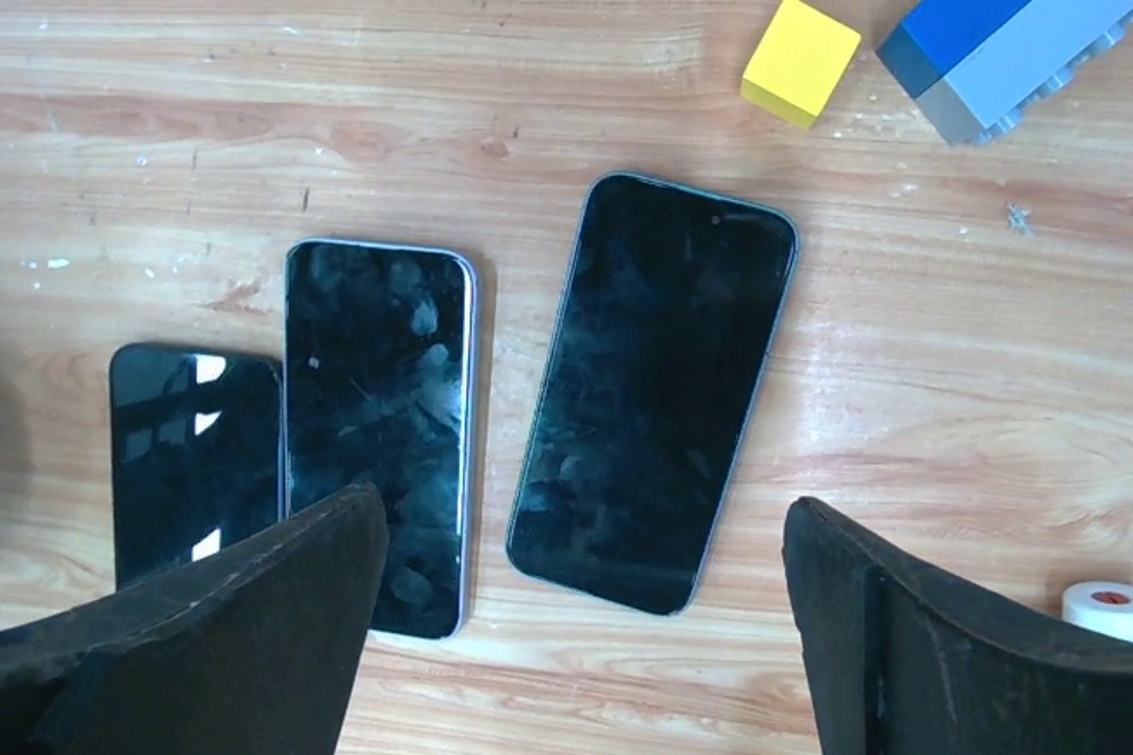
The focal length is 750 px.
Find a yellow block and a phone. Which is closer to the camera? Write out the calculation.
Yellow block: at (804, 53), depth ≈ 21.2 cm
Phone: at (380, 300), depth ≈ 25.8 cm
Depths: 21.2 < 25.8
Closer to the camera: yellow block
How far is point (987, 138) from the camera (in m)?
0.220
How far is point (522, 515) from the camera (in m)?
0.270
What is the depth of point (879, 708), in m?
0.091
